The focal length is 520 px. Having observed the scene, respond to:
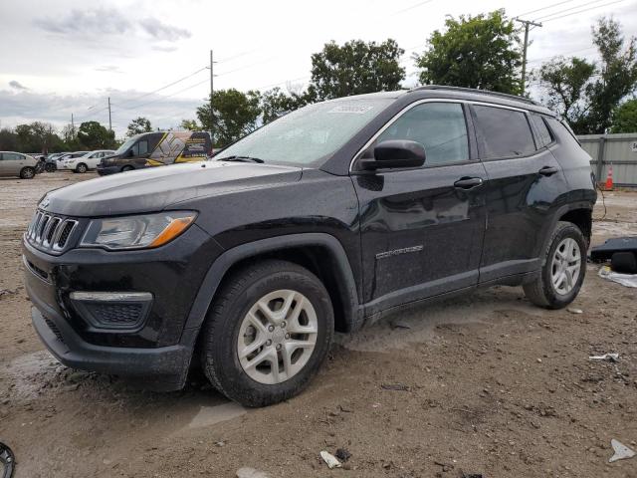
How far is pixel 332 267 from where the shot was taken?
284 cm

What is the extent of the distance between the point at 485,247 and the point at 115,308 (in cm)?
245

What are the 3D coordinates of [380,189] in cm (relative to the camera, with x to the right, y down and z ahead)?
(36, -28, 301)

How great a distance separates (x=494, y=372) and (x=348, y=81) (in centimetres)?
4286

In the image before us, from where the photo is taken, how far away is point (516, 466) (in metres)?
2.26

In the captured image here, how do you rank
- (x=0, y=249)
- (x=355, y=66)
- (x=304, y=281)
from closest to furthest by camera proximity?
(x=304, y=281), (x=0, y=249), (x=355, y=66)

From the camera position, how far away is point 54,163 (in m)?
38.1

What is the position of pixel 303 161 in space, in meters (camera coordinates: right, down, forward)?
(-0.09, -0.45, 3.06)

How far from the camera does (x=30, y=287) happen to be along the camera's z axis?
272 cm

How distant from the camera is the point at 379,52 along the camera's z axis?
44031mm

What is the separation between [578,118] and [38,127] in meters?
74.7

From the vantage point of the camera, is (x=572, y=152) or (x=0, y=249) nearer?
(x=572, y=152)

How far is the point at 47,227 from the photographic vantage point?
8.48ft

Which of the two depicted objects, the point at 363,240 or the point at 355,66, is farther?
the point at 355,66

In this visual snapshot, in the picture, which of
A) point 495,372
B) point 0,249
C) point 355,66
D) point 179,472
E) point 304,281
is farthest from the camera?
point 355,66

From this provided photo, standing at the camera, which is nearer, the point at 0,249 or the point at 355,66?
the point at 0,249

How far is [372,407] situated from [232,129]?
45327 mm

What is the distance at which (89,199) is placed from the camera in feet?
8.07

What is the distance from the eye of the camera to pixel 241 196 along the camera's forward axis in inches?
100

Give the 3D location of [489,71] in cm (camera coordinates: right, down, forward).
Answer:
(924, -907, 2825)

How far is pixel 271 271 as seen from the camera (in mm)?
2604

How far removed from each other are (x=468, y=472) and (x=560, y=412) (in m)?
0.79

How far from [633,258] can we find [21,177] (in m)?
30.1
